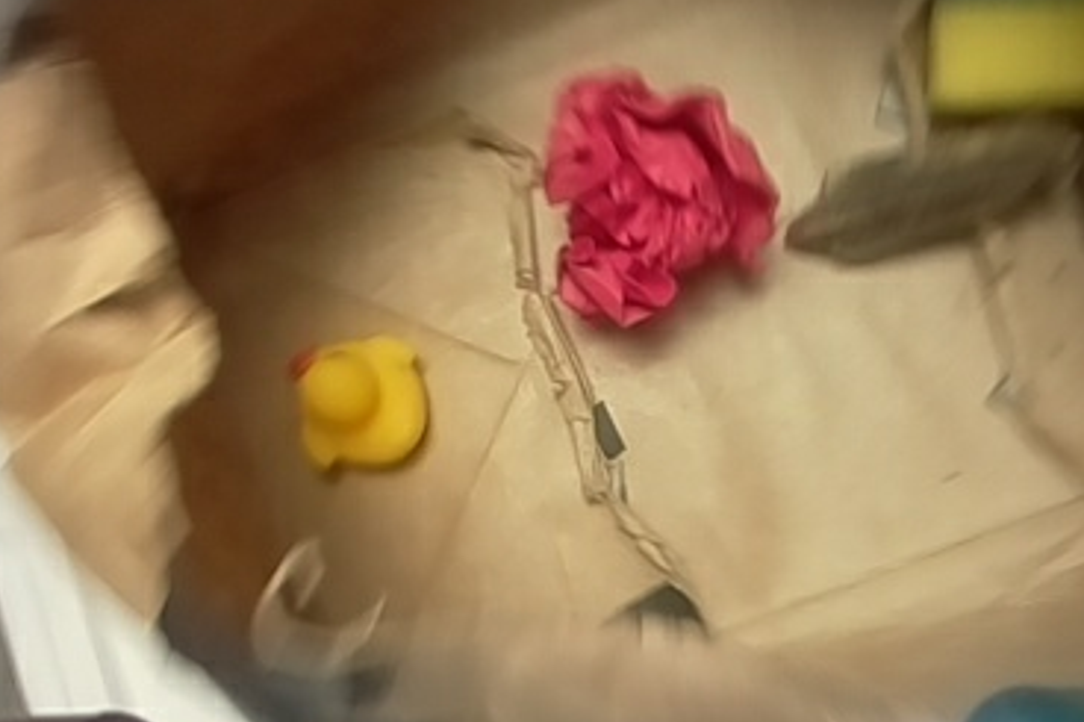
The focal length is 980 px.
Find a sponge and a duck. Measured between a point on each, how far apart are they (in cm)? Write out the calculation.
Sponge: at (1073, 39), depth ≈ 21.0 cm
Duck: at (360, 387), depth ≈ 23.3 cm
Difference across the image ≈ 18.0 cm
Depth difference = 23.3 - 21.0 = 2.3 cm
Distance = sqrt(difference across the image^2 + depth difference^2) = sqrt(18.0^2 + 2.3^2) = 18.1 cm
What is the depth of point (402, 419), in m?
0.24
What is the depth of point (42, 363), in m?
0.16
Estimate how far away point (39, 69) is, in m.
0.16
